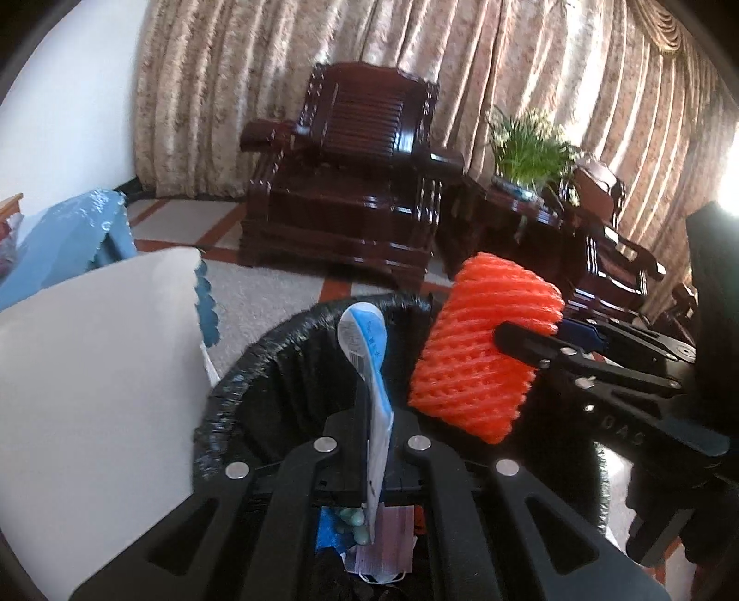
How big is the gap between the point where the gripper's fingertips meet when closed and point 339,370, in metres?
0.14

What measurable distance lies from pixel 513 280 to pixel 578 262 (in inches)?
57.61

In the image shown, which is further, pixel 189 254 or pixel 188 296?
pixel 189 254

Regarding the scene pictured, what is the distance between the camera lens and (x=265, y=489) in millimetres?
65

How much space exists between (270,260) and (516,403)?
1.22 metres

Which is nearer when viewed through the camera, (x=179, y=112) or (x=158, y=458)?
(x=158, y=458)

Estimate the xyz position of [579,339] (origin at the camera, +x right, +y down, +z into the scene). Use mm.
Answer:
(135, 16, 146)

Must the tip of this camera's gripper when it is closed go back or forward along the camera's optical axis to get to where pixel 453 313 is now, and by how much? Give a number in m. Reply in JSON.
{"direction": "forward", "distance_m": 0.040}

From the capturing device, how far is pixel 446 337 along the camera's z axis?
0.553 ft

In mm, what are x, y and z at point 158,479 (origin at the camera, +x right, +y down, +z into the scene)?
(-148, 115, 131)

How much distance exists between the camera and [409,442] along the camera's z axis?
8.1 cm

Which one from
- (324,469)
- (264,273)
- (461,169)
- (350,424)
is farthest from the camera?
(264,273)

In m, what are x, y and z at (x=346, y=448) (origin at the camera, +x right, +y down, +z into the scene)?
(-0.007, 0.042, 0.082)

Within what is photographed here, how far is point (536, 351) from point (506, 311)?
3.4cm

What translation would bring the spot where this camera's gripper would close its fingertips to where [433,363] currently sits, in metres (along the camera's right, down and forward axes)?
(0.039, -0.005, 0.038)

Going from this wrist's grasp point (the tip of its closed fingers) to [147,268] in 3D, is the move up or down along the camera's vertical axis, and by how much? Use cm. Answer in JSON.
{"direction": "up", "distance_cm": 9.6}

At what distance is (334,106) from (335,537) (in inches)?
66.65

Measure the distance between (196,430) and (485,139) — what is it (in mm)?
1867

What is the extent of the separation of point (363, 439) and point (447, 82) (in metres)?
1.84

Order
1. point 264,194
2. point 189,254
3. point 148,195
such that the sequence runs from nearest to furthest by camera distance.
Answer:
point 189,254
point 264,194
point 148,195

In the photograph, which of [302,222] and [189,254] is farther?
[302,222]

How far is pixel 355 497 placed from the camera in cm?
6.7

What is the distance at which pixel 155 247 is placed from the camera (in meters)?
1.14

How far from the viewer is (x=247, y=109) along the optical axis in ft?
4.28

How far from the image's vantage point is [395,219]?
100.8 cm

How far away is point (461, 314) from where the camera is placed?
0.17 meters

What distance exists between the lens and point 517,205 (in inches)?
43.63
